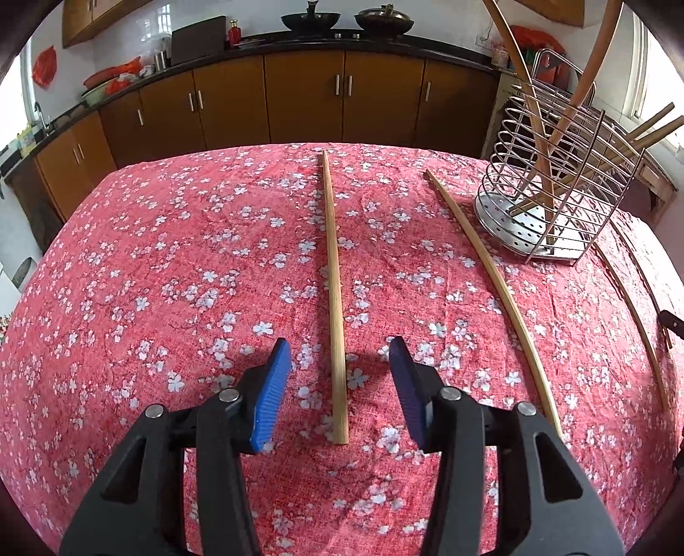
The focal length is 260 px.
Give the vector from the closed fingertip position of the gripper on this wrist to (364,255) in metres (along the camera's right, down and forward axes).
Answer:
(0.015, -0.049, 0.037)

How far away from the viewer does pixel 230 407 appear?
0.221 ft

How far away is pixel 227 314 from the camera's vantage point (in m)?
0.136

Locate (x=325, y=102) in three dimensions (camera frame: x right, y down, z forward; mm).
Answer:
(-73, -827, 1047)

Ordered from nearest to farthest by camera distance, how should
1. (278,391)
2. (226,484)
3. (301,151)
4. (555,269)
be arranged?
(226,484)
(278,391)
(555,269)
(301,151)

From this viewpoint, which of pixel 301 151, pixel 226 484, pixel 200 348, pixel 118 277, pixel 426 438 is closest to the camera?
pixel 226 484

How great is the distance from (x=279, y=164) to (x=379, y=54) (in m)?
1.091

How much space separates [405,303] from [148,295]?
0.162 meters

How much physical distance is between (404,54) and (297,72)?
493mm

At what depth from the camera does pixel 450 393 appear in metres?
0.072

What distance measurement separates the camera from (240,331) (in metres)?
0.130

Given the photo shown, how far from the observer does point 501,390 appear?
4.38 inches

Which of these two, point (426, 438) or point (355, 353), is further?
point (355, 353)

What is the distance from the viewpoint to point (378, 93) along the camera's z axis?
1.009 metres

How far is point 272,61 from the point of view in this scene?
2.823 ft

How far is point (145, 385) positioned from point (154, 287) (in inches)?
2.67

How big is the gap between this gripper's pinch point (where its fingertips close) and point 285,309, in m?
0.036

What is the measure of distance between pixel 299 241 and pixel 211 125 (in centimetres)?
135.0

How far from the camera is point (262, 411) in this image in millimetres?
71

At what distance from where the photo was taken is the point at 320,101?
1.041m

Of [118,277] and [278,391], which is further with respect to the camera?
[118,277]

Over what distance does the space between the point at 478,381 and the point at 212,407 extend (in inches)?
4.77

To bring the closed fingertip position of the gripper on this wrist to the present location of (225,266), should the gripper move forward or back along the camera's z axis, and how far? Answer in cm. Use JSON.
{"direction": "forward", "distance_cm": 2.8}

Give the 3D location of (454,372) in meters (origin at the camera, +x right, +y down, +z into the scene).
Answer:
(0.057, 0.048, 0.119)

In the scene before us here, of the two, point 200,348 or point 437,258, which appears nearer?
point 200,348

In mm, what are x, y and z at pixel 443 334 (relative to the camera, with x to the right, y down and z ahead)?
(55, 31, 133)

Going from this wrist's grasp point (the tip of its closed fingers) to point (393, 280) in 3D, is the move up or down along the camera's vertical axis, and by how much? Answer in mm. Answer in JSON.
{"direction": "up", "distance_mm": 33}
